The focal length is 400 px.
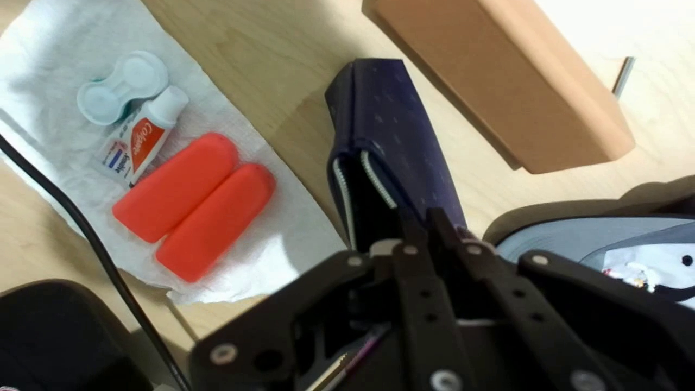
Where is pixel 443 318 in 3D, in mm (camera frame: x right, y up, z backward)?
(21, -27, -90)

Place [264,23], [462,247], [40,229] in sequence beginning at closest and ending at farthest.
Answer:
[462,247] → [264,23] → [40,229]

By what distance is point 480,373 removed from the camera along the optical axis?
81 millimetres

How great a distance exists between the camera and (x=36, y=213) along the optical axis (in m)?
0.331

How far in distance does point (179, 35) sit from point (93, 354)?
0.909ft

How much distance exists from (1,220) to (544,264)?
41.1 centimetres

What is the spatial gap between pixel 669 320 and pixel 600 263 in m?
0.267

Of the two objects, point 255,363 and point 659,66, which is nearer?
point 255,363

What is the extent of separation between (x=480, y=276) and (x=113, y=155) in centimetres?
28.9

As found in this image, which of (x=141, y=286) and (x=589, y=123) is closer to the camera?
(x=589, y=123)

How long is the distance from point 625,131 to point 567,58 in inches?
2.07

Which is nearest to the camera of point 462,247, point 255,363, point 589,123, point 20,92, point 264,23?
point 255,363

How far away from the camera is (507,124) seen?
0.844ft

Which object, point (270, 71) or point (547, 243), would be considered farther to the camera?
point (547, 243)

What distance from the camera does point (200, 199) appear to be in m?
0.300

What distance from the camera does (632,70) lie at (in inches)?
10.54

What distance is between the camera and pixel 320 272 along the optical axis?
11.7cm

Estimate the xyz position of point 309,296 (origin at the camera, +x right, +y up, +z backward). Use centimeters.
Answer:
(-1.1, -2.7, -10.6)

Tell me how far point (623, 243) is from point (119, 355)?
422 millimetres

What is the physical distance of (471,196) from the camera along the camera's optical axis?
0.310 m

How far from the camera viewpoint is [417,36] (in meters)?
0.243

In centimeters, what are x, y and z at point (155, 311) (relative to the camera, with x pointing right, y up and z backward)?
(-18.1, -10.8, -37.2)

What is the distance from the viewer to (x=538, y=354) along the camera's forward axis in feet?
0.254
